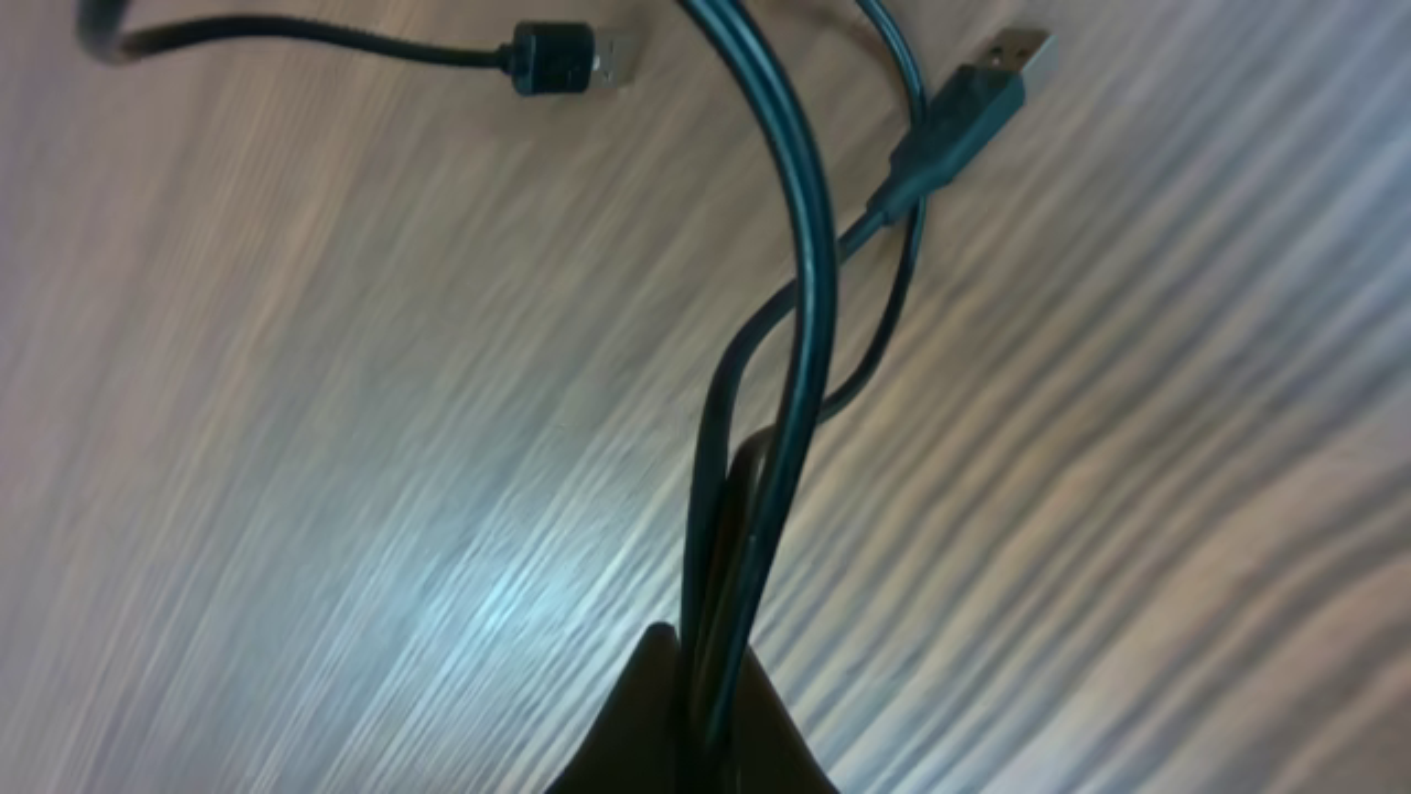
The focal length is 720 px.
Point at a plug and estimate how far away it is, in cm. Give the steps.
Position in the image: (993, 84)
Endpoints: (933, 99), (984, 145)
Span in pixels = sqrt((984 - 933)^2 + (145 - 99)^2) = 69 px
Real span ≈ 1.5 cm
Distance = focal length * real span / span in pixels = 720 * 1.5 / 69 = 15.7 cm
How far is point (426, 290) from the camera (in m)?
0.19
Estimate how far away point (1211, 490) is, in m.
0.15
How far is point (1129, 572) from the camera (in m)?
0.15
